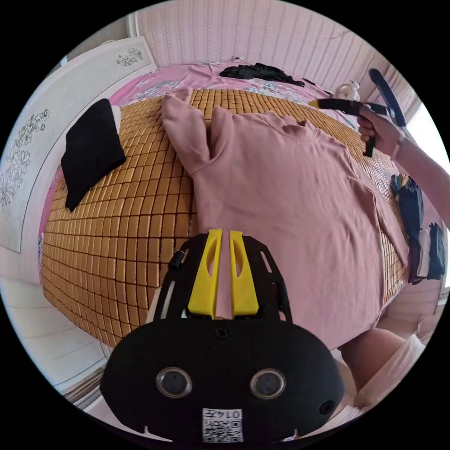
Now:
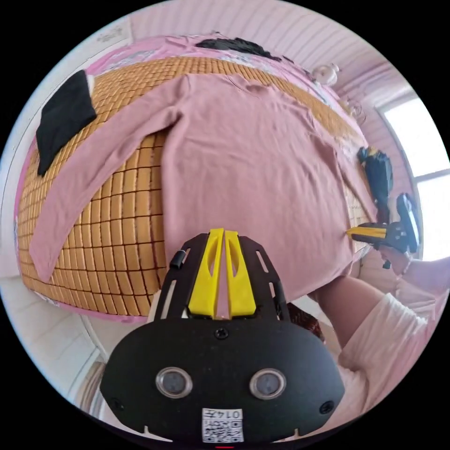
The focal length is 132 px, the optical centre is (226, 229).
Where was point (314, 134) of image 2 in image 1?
[353, 178]
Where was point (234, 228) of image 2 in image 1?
hidden
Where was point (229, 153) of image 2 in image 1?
[272, 222]
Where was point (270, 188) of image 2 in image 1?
[312, 259]
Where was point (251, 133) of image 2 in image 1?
[294, 193]
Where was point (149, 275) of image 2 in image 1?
hidden
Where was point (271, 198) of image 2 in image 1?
[312, 270]
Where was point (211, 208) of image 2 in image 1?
hidden
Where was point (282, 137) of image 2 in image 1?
[325, 191]
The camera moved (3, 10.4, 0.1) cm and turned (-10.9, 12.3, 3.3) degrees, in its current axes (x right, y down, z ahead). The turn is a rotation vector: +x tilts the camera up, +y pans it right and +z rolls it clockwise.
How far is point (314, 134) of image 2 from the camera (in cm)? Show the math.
Match in image 1: (353, 178)
Lens distortion: too large to triangulate
Depth by eye ~ 39.3 cm
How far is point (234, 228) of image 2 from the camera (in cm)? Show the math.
Match in image 1: hidden, so can't triangulate
Depth by eye ~ 27.0 cm
